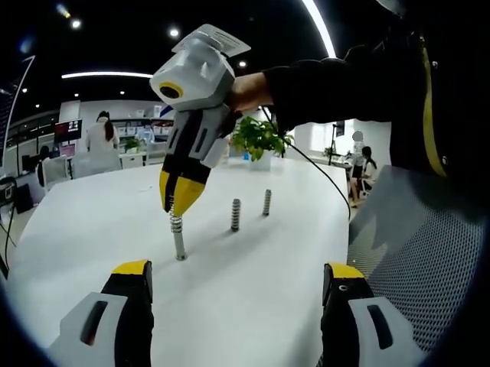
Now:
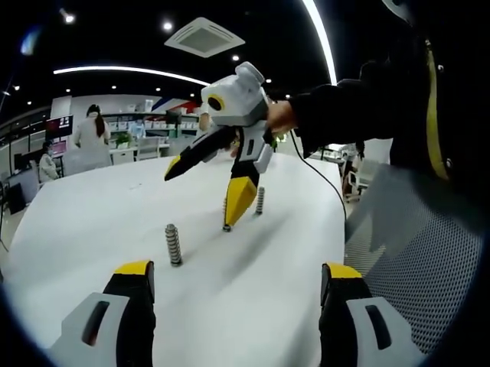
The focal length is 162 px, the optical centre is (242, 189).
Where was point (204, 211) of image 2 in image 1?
[210, 212]
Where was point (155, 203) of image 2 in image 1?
hidden
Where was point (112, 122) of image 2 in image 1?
[121, 127]
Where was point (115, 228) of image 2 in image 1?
[124, 227]
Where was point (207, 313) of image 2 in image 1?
[209, 306]
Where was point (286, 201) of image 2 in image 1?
[292, 204]
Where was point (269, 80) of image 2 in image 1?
hidden
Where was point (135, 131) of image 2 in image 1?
[142, 136]
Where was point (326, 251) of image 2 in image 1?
[329, 251]
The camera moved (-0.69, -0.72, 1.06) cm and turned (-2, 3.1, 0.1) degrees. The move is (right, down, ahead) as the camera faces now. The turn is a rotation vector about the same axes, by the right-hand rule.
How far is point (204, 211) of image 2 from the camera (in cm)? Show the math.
Match in image 1: (210, 212)
Lens distortion: small
Corrected for the turn = (210, 212) rotated by (2, -3.1, -0.1) degrees = (201, 207)
Parallax in y = 207 - 211 = -4 px, too small to triangulate
Estimated depth ≈ 34.2 cm
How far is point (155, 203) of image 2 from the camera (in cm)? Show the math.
Match in image 1: hidden, so can't triangulate
Estimated depth ≈ 35.5 cm
